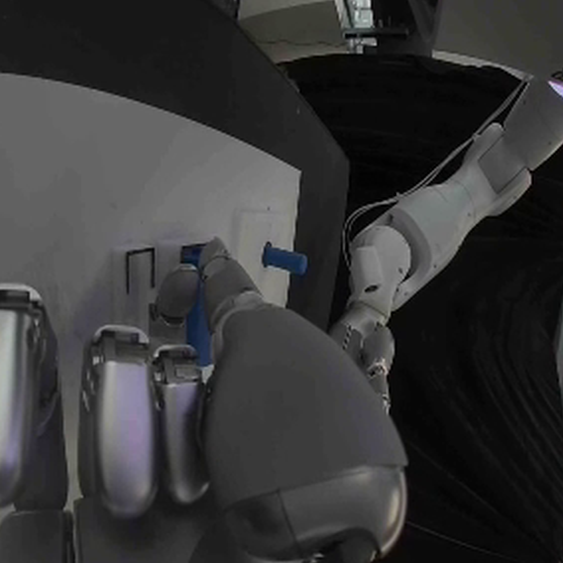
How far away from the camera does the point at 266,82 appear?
0.817 feet

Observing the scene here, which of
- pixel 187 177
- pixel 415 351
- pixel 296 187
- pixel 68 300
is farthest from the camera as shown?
pixel 415 351

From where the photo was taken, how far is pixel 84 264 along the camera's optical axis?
4.03 inches

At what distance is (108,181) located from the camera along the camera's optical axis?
10.9 cm

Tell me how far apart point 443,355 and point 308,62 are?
4.175 ft

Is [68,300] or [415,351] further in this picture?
[415,351]

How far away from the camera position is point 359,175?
52.73 inches

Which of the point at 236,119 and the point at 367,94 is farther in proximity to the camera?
the point at 367,94

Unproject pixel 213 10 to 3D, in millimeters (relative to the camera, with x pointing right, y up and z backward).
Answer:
(-40, 167, -164)

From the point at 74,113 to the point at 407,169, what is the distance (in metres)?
1.466

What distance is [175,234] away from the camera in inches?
6.23

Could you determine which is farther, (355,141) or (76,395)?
(355,141)

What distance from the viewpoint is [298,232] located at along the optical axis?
1.242 ft

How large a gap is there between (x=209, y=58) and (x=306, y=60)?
4.653ft

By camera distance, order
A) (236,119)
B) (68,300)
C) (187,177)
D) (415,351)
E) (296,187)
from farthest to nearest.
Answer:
(415,351)
(296,187)
(236,119)
(187,177)
(68,300)

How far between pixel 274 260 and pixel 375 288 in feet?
0.589

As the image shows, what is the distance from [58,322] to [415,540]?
40.14 inches

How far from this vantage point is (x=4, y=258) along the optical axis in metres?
0.066

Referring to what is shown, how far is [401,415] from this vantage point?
0.830m

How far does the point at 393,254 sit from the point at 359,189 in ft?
3.426

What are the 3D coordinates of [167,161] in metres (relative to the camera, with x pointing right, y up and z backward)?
(-0.065, 0.059, -0.144)

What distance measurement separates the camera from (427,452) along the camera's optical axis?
2.556ft

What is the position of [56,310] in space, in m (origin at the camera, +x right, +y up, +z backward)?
(-0.100, -0.009, -0.091)
